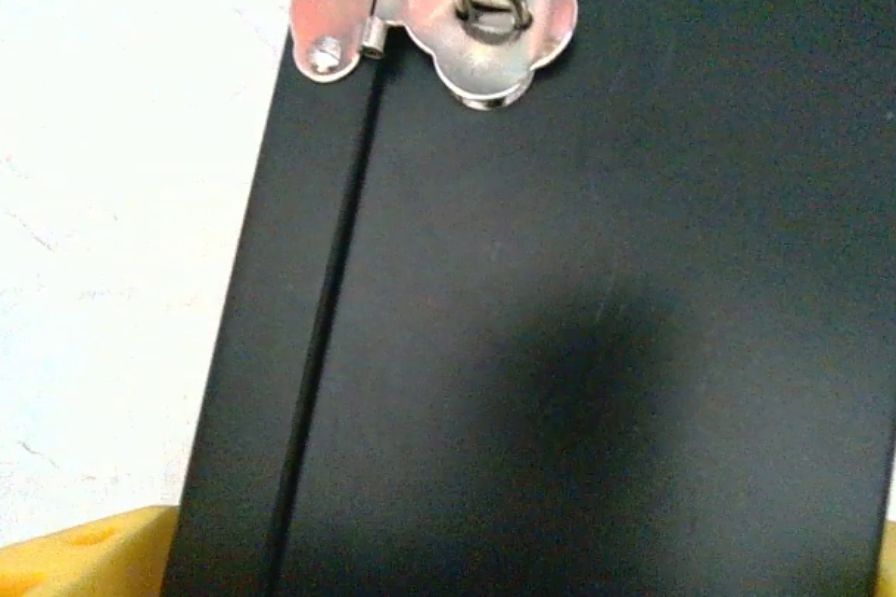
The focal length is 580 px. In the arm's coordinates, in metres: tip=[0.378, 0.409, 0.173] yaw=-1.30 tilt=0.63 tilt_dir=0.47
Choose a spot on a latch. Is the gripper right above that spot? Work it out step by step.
Latch: pixel (491, 18)
Going straight down, the gripper lands at: (469, 532)
Error right in the picture ≈ 0.008 m
Error up in the picture ≈ 0.071 m
Picture right, in the arm's axes = (cos(yaw), sin(yaw)) = (cos(-1.30), sin(-1.30)) = (0.267, -0.964)
Picture up, in the arm's axes = (-sin(yaw), cos(yaw)) = (0.964, 0.267)
Move = error right × picture right + error up × picture up = 0.008 × (0.267, -0.964) + 0.071 × (0.964, 0.267) = (0.071, 0.011) m
Goal = tip + move = (0.378, 0.409) + (0.071, 0.011) = (0.449, 0.420) m
Length of the move = √(0.071² + 0.011²) = 0.072 m
Lined up (within 0.02 m)? 0.072 ≥ 0.02, so no
